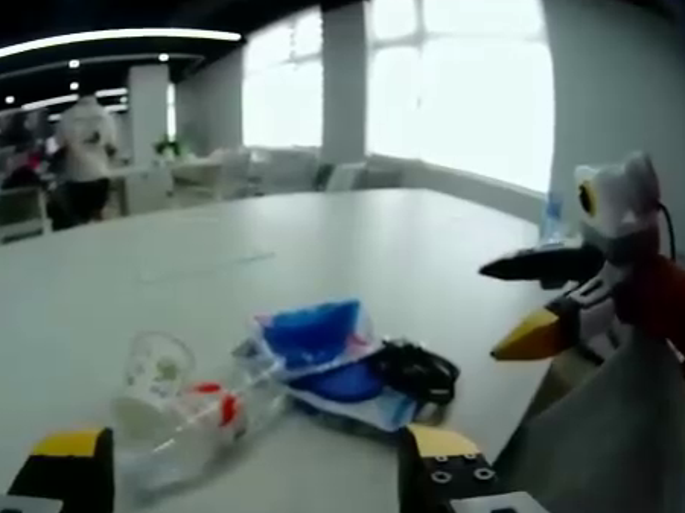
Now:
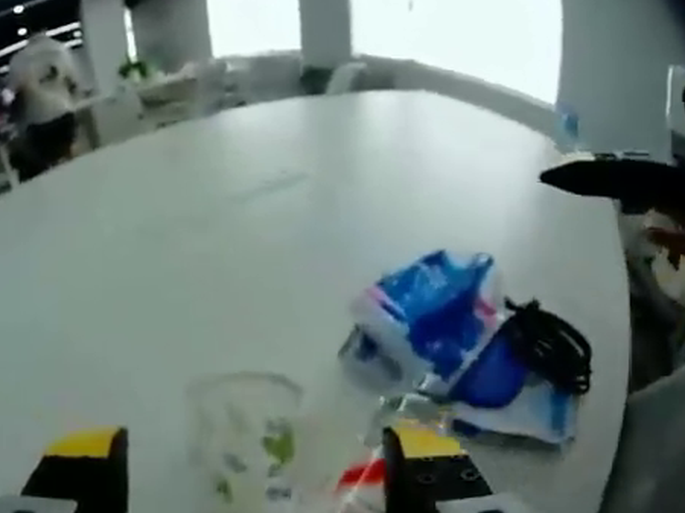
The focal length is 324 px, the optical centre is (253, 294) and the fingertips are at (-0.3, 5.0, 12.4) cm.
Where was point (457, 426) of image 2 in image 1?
[298, 404]
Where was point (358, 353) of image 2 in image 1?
[246, 354]
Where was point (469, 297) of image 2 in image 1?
[341, 330]
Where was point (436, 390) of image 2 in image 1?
[279, 375]
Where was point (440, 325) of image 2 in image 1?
[299, 340]
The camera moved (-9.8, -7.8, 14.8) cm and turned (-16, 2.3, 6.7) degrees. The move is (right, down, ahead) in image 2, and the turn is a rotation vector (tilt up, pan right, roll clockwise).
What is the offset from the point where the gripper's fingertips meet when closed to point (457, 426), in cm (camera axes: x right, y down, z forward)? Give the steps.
Same point in image 1: (298, 404)
Lens distortion: too large to triangulate
Estimated depth: about 18.3 cm
Right of the camera: about 14.5 cm
Down from the camera: about 9.4 cm
Offset = (right, down, depth) - fingertips = (14.5, 9.4, 18.3) - (-0.3, 5.0, 12.4) = (14.8, 4.4, 5.9) cm
Would the fingertips close on that exact spot? no
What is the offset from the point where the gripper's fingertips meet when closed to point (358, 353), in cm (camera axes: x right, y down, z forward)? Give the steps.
Same point in image 1: (246, 354)
Lens distortion: small
Corrected for the turn = (246, 354) rotated by (16, -2.3, -6.7) degrees = (235, 264)
Shift in x = 235 - 358 = -123 px
Pixels from centre = 235 - 253 = -18 px
Depth = (focal length * move right - pixels from centre * move ahead) / shift = (324 * (-9.8) - (-18) * 14.8) / (-123) = (-3175.2 - (-266.4)) / (-123) = -2908.8 / (-123) = 23.6 cm
Right of the camera: about 8.1 cm
Down from the camera: about 4.6 cm
Offset = (right, down, depth) - fingertips = (8.1, 4.6, 23.6) - (-0.3, 5.0, 12.4) = (8.4, -0.4, 11.2) cm
Would the fingertips close on that exact spot? no
